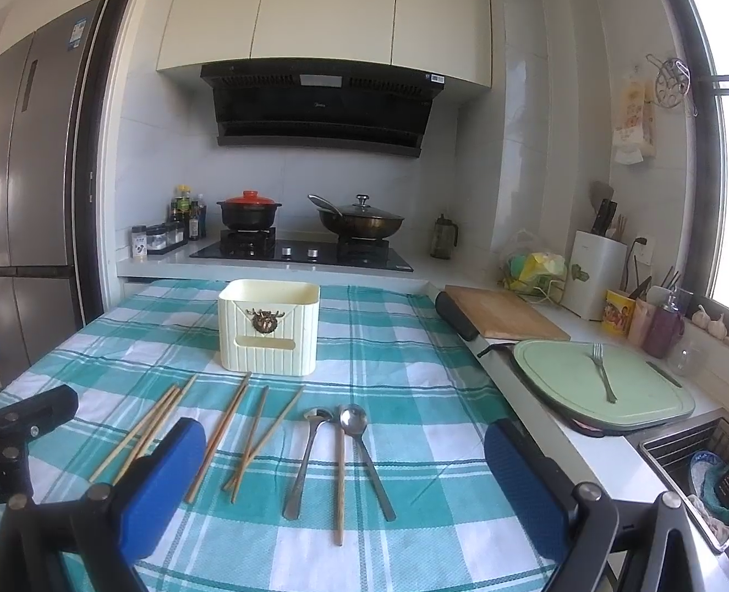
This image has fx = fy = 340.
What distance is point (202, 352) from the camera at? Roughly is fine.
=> 56 centimetres
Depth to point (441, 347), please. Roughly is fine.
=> 70 centimetres
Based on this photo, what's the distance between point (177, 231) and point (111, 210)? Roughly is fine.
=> 36 centimetres
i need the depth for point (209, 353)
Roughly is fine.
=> 56 centimetres
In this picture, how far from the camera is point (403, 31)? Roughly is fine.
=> 95 centimetres
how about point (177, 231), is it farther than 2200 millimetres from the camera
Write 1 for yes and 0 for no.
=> 0
